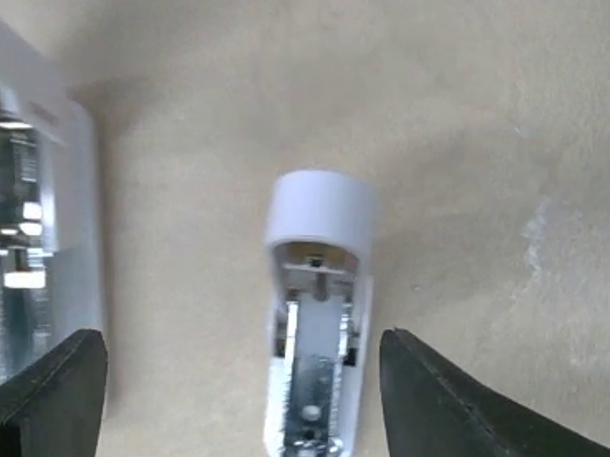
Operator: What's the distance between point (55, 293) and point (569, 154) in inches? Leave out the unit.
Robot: 5.9
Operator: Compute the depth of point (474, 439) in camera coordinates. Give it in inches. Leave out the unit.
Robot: 3.5
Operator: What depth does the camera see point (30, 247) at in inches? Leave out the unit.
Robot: 7.6
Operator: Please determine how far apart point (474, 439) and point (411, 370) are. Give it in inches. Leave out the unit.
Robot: 1.3
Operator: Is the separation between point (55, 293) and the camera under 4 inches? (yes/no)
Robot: No
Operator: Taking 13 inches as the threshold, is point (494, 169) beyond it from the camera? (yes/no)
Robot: No
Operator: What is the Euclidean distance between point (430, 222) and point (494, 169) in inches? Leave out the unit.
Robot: 0.9
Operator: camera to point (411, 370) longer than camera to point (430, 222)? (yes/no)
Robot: No
